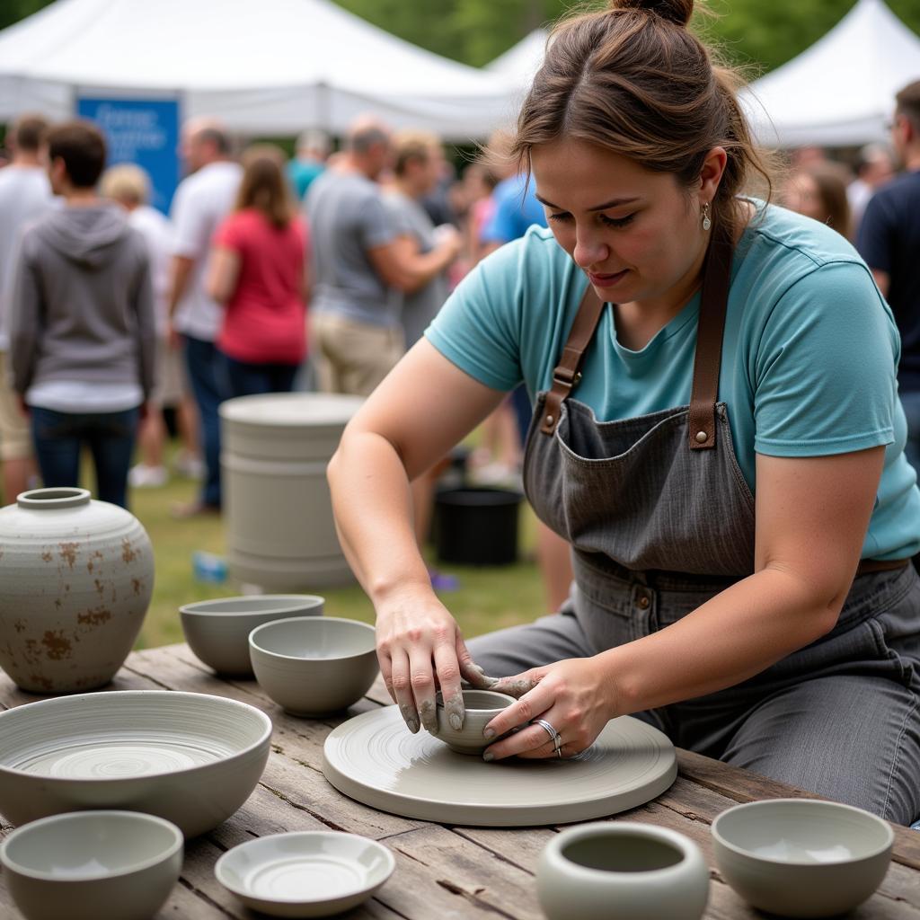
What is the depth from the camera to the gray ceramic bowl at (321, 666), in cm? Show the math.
Edges: (252, 666), (379, 667)
Physical span across the line of sight ≈ 17.5 cm
Span in pixels = sqrt((379 - 252)^2 + (667 - 666)^2) = 127 px
Focal length ≈ 1220 px
Distance = focal length * physical span / span in pixels = 1220 * 17.5 / 127 = 168.1 cm
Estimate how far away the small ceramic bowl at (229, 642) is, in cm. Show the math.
Edges: (180, 620), (323, 613)
Physical span across the line of sight ≈ 21.9 cm
Span in pixels = sqrt((323 - 180)^2 + (620 - 613)^2) = 143 px
Distance = focal length * physical span / span in pixels = 1220 * 21.9 / 143 = 186.8 cm
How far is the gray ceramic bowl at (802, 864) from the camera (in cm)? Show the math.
Edges: (714, 853), (892, 853)
Physical span across the line of sight ≈ 17.1 cm
Span in pixels = 892 - 714 = 178 px
Distance = focal length * physical span / span in pixels = 1220 * 17.1 / 178 = 117.2 cm
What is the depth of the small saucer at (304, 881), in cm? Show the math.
Edges: (214, 872), (393, 872)
Physical span across the line of sight ≈ 17.3 cm
Span in pixels = 393 - 214 = 179 px
Distance = focal length * physical span / span in pixels = 1220 * 17.3 / 179 = 117.9 cm
